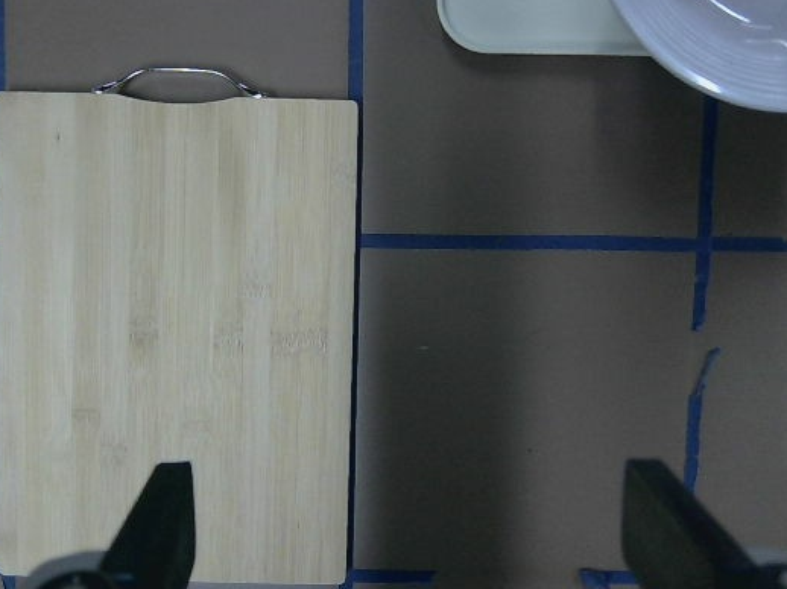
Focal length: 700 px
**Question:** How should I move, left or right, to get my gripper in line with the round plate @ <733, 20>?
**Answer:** right

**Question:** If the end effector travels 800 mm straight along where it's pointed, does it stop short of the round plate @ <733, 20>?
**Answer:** nope

